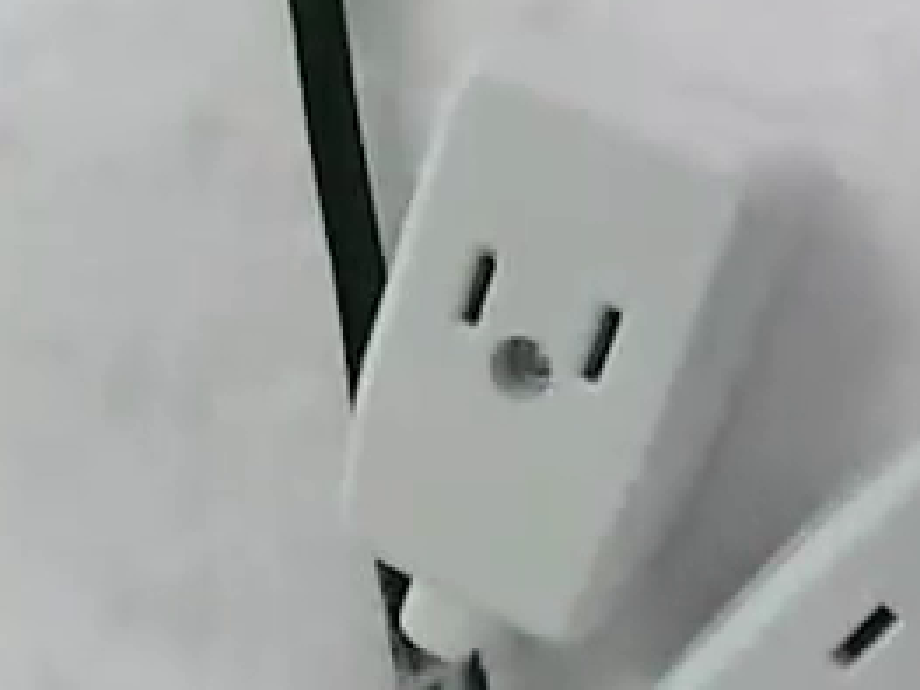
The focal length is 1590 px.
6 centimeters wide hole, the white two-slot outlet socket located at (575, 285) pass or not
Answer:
yes
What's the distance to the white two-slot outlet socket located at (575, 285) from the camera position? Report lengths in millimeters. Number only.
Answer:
130
